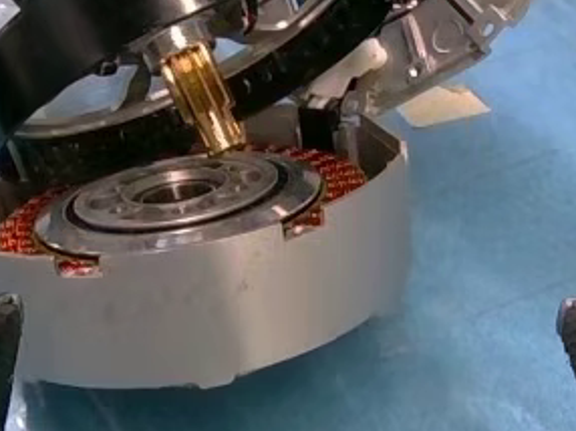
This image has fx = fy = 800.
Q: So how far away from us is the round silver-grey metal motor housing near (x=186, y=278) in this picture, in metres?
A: That's 0.124 m.
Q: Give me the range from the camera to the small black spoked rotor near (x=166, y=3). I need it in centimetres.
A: Close to 11.7 cm.
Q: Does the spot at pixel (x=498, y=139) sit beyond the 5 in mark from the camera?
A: Yes.
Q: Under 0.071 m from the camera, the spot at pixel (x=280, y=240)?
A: No.
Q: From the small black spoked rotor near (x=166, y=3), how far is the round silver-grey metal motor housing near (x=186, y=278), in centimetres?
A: Somewhere around 4.2 cm.
